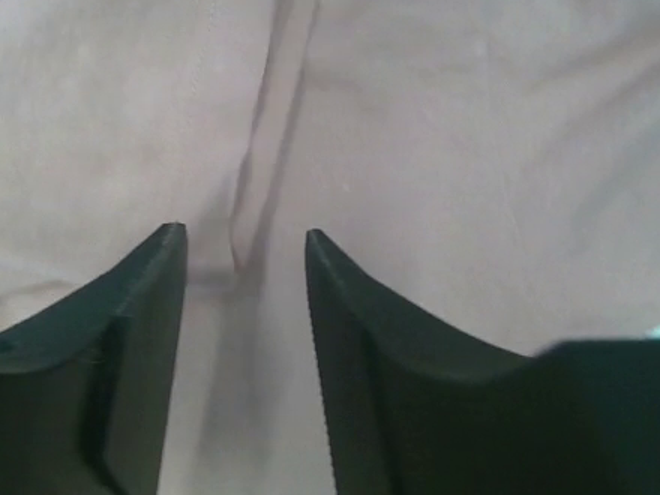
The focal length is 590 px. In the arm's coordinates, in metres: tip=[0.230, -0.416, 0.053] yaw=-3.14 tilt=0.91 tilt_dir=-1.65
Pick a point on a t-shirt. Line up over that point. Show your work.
T-shirt: pixel (273, 74)
Where the gripper would land: (230, 228)
Offset right in the picture ≈ 0.013 m
Offset up in the picture ≈ 0.049 m
Picture right, in the arm's axes = (cos(yaw), sin(yaw)) = (cos(-3.14), sin(-3.14)) = (-1.000, -0.002)
Picture up, in the arm's axes = (-sin(yaw), cos(yaw)) = (0.002, -1.000)
Move = offset right × picture right + offset up × picture up = 0.013 × (-1.000, -0.002) + 0.049 × (0.002, -1.000) = (-0.013, -0.049) m
Target = tip + move = (0.230, -0.416) + (-0.013, -0.049) = (0.217, -0.465) m
Distance to move = √((-0.013)² + (-0.049)²) = 0.051 m
Lined up before the move (within 0.02 m)? 0.051 ≥ 0.02, so no
